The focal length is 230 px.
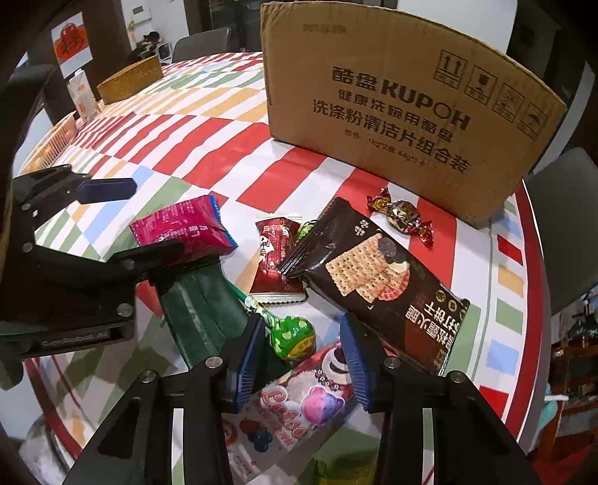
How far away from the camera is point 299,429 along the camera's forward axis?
0.288 feet

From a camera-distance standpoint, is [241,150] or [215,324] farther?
[241,150]

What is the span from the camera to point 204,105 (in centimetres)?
28.7

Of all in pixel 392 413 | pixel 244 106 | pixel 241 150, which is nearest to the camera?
pixel 392 413

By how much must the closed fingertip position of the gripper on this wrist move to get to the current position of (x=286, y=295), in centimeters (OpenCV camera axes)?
(-1.1, -1.3, 1.0)

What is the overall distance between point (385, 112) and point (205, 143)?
0.650 ft

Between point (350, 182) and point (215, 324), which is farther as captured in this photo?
point (350, 182)

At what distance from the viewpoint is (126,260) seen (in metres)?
0.091

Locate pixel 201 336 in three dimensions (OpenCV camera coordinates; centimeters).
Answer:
(-5.5, 4.3, 11.1)

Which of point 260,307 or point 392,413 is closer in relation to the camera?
point 392,413

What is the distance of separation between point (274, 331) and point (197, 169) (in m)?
0.181

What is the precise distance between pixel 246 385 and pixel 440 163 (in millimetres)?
189

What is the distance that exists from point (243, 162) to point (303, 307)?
152 mm

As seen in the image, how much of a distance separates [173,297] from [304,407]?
0.096 metres

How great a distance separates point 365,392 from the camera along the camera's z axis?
0.067 metres

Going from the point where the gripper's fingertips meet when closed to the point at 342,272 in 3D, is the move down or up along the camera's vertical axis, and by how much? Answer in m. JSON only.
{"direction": "up", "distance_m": 0.028}

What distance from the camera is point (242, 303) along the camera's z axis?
13.5cm

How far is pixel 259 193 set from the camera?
18.7cm

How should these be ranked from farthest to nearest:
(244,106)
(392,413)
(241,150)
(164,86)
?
(164,86)
(244,106)
(241,150)
(392,413)

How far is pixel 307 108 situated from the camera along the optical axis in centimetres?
16.8

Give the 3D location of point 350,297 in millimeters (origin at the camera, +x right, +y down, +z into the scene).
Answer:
(25, 22, 118)

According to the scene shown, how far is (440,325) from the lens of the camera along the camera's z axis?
11.7cm

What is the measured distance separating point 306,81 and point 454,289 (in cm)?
19.9

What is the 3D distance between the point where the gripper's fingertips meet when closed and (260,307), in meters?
0.028

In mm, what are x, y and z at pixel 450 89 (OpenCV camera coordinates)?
(93, -106, 93)

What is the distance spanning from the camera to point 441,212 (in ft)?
0.589

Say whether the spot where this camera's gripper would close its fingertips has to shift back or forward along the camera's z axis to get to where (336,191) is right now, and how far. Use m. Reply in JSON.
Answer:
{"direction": "forward", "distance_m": 0.058}
